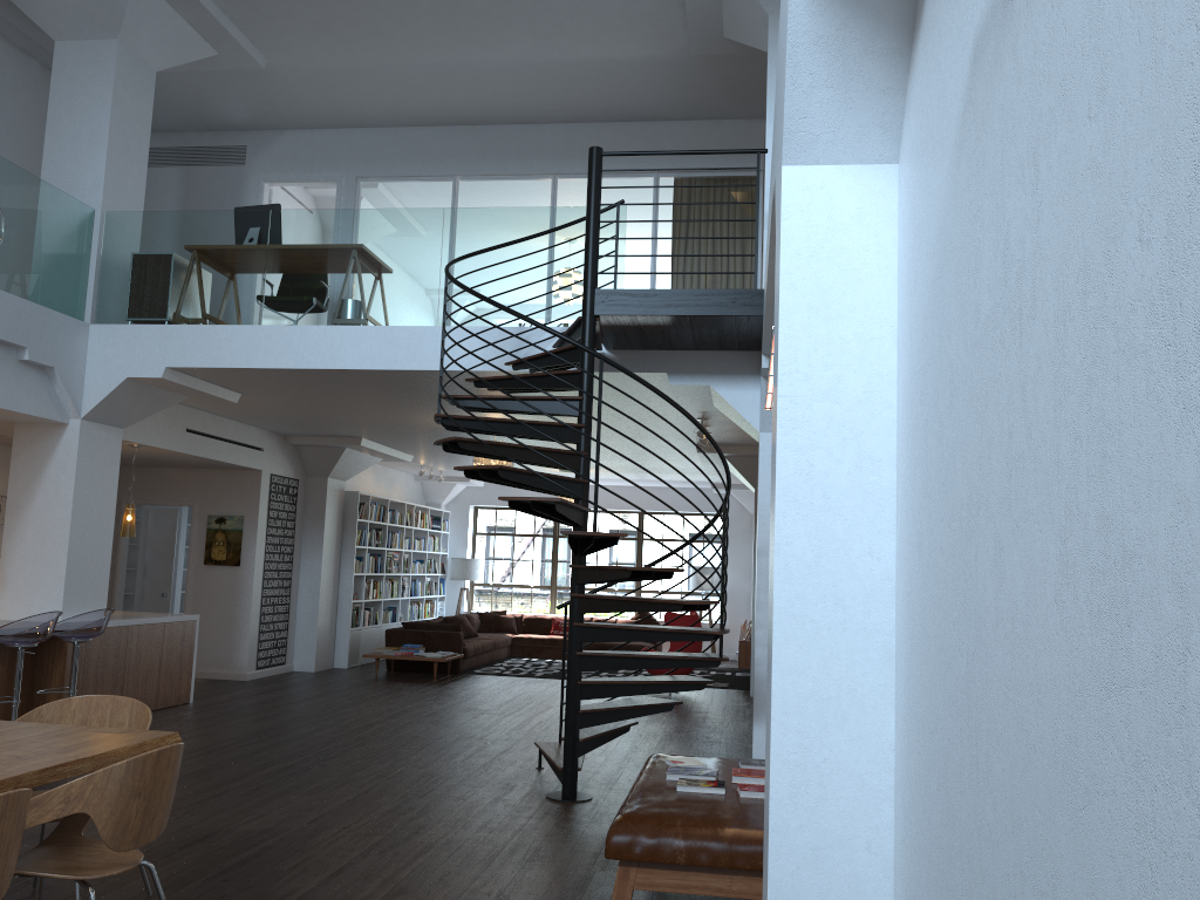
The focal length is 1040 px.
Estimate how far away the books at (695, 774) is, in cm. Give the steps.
Edges: (665, 772), (718, 772)
True size ≈ 26.0 cm
Apparent size = 718 - 665 = 53 px
Depth = focal length · true size / apparent size = 1040 · 26.0 / 53 = 510.2 cm
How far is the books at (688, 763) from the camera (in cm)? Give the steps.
Edges: (664, 761), (705, 763)
True size ≈ 21.7 cm
Apparent size = √((705 - 664)² + (763 - 761)²) = 41 px
Depth = focal length · true size / apparent size = 1040 · 21.7 / 41 = 550.4 cm
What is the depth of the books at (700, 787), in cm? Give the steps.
Edges: (676, 785), (725, 788)
True size ≈ 22.8 cm
Apparent size = √((725 - 676)² + (788 - 785)²) = 49 px
Depth = focal length · true size / apparent size = 1040 · 22.8 / 49 = 483.9 cm
